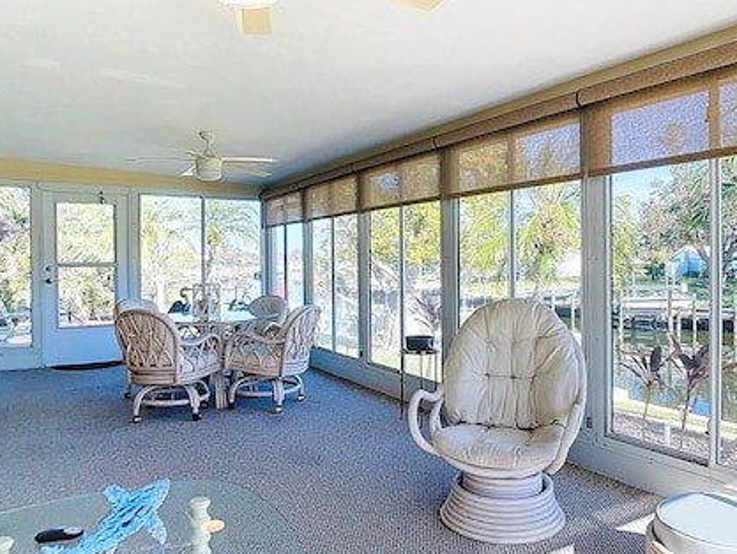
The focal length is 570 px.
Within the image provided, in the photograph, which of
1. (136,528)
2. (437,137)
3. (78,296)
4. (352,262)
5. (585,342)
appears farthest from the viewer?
(78,296)

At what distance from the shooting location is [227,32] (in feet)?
9.77

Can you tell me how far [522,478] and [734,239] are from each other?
1.65 meters

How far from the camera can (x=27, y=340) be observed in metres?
7.43

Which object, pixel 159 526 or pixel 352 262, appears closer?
pixel 159 526

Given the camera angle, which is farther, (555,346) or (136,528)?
(555,346)

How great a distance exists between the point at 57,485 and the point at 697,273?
12.7 feet

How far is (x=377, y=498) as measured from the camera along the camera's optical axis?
3235 mm

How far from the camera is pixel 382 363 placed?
586 cm

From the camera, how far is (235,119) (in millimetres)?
4794

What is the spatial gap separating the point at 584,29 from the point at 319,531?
280 cm

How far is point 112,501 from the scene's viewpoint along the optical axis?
213cm

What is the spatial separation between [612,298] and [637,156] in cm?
89

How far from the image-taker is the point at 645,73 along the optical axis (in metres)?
2.96

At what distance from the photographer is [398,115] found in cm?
455

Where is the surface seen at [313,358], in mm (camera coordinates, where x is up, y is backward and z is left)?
(-1009, -7310, 654)

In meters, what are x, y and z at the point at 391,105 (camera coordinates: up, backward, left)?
(1.29, -4.24, -0.18)

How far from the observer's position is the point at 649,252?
323 cm

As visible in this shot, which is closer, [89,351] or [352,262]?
[352,262]

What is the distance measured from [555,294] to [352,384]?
9.62ft

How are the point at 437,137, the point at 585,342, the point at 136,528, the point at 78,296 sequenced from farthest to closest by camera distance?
the point at 78,296 → the point at 437,137 → the point at 585,342 → the point at 136,528

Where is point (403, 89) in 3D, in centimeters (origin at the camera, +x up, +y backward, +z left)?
(128, -383, -25)

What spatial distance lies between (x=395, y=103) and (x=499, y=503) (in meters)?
2.81
